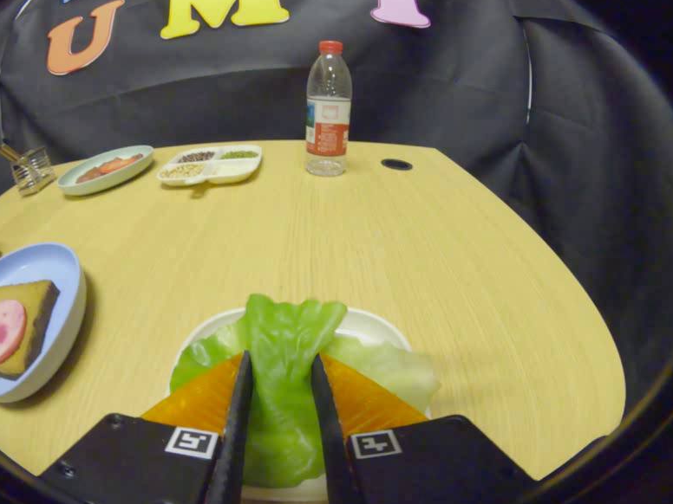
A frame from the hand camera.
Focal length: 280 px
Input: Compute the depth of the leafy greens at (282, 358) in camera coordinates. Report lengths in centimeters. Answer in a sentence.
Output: The leafy greens at (282, 358) sits 13.7 centimeters from the camera.
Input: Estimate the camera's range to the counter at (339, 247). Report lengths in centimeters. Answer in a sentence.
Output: The counter at (339, 247) has a depth from the camera of 27.1 centimeters.
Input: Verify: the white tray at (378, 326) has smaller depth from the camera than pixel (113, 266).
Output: yes
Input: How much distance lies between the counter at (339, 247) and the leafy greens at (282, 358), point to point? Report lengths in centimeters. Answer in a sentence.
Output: The direct distance between the counter at (339, 247) and the leafy greens at (282, 358) works out to 15.4 centimeters.
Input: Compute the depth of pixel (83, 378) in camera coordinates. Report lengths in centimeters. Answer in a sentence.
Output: Measured from the camera, pixel (83, 378) is 10.9 centimeters away.
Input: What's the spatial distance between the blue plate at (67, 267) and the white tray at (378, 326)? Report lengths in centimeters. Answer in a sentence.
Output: The blue plate at (67, 267) and the white tray at (378, 326) sit about 28.7 centimeters from each other.
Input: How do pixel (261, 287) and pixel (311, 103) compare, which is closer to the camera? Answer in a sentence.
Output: Depth-wise, of pixel (261, 287) and pixel (311, 103), the nearer is pixel (261, 287).
